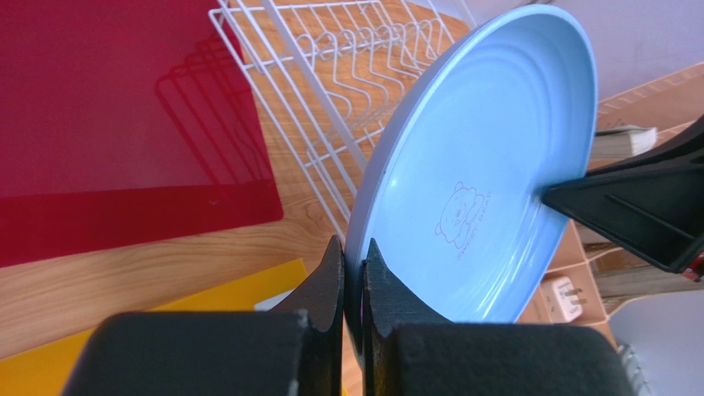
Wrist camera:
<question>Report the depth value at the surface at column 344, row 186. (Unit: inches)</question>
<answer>About 15.8 inches.</answer>
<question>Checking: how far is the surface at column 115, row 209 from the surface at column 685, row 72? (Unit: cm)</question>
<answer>Around 80.9 centimetres, point to point.</answer>
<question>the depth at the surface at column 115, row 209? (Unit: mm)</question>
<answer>Looks like 261 millimetres.</answer>
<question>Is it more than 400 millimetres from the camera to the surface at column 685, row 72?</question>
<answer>yes</answer>
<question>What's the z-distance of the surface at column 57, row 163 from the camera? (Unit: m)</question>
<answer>The camera is 0.248 metres from the surface at column 57, row 163.</answer>
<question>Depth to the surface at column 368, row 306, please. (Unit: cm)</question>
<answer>8.1 centimetres from the camera.</answer>
